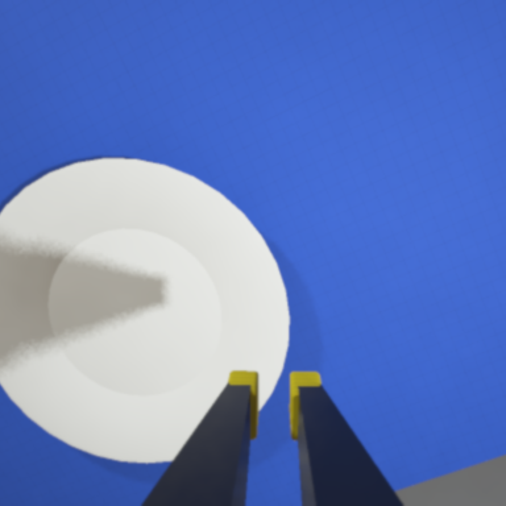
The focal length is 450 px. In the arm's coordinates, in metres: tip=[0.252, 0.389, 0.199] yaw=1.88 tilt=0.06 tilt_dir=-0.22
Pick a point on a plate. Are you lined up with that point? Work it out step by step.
Plate: pixel (125, 306)
Going straight down, the gripper lands at: (280, 280)
Gap right in the picture: about -0.108 m
Gap up in the picture: about -0.024 m
Picture right, in the arm's axes = (cos(yaw), sin(yaw)) = (cos(1.88), sin(1.88)) = (-0.304, 0.953)
Picture up, in the arm's axes = (-sin(yaw), cos(yaw)) = (-0.953, -0.304)
Move = gap right * picture right + gap up * picture up = -0.108 * (-0.304, 0.953) + (-0.024) * (-0.953, -0.304) = (0.056, -0.096) m
Goal = tip + move = (0.252, 0.389) + (0.056, -0.096) = (0.308, 0.293) m
Length of the move = sqrt(0.056^2 + (-0.096)^2) = 0.111 m
Lined up (within 0.02 m)? 0.111 >= 0.02, so no
